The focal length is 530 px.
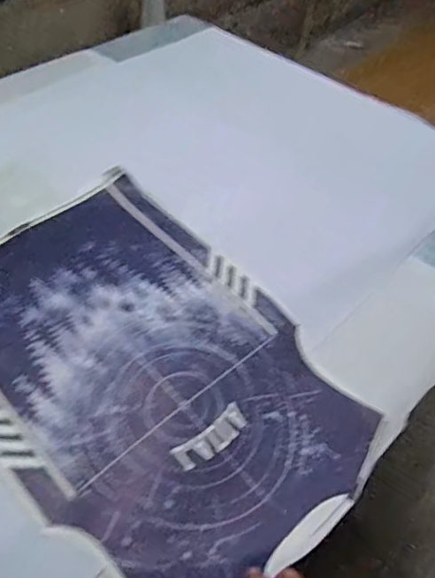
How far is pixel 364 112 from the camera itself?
4.343 feet

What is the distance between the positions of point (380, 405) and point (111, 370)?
1.396ft

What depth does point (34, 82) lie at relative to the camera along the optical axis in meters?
1.29

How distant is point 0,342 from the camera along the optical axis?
83.8cm

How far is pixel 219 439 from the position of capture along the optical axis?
0.77m

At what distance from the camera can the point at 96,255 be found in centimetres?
95.9

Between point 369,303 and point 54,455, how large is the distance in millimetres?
594

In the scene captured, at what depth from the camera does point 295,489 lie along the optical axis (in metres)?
0.74

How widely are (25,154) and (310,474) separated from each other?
882mm

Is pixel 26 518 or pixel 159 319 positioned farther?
pixel 159 319

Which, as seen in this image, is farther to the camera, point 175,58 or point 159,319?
point 175,58

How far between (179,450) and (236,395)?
122 millimetres

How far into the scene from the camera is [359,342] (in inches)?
36.08

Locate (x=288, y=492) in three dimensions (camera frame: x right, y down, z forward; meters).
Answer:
(0.098, 0.286, 0.735)

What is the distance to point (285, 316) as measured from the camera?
911mm

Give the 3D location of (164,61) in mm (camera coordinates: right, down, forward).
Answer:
(-141, -588, 1403)

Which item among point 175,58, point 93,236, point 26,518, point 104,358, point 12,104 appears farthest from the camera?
point 175,58

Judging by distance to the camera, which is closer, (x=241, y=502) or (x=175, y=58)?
(x=241, y=502)

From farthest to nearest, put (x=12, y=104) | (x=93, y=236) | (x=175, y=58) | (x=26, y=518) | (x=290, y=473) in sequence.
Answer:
1. (x=175, y=58)
2. (x=12, y=104)
3. (x=93, y=236)
4. (x=290, y=473)
5. (x=26, y=518)

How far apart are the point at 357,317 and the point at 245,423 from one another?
0.30 metres

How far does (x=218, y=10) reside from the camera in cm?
262.6

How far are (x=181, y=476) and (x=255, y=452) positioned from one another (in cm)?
11.4

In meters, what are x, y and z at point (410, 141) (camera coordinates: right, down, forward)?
(0.439, -0.334, 1.256)
